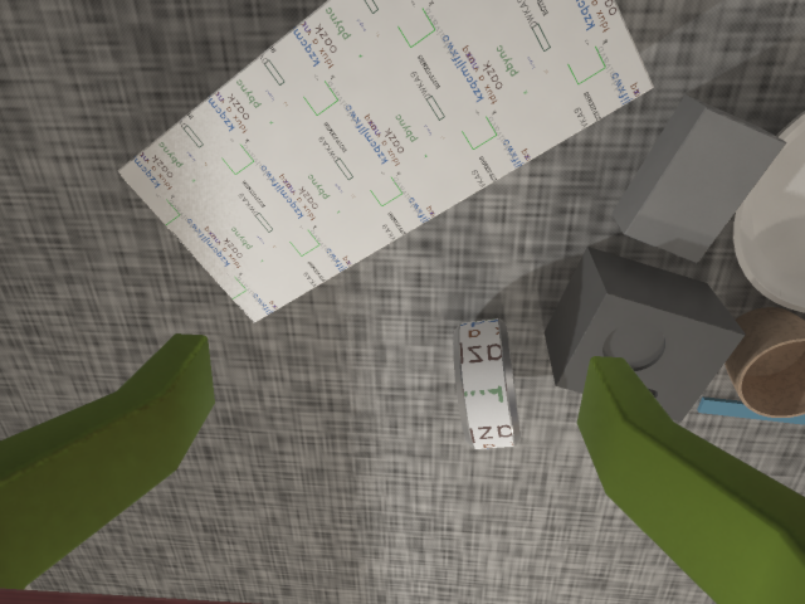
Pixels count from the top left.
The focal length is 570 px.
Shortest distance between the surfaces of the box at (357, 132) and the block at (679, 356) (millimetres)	92
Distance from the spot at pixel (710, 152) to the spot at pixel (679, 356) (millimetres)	117
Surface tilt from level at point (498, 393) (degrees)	29
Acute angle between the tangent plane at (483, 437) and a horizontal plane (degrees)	14
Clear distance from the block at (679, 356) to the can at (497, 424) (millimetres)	25
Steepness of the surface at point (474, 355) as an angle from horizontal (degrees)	63
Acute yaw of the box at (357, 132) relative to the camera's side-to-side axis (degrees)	34
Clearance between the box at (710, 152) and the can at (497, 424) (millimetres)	92
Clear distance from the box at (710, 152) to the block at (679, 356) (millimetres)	22
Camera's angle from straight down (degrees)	31
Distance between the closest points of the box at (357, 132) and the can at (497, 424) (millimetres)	84
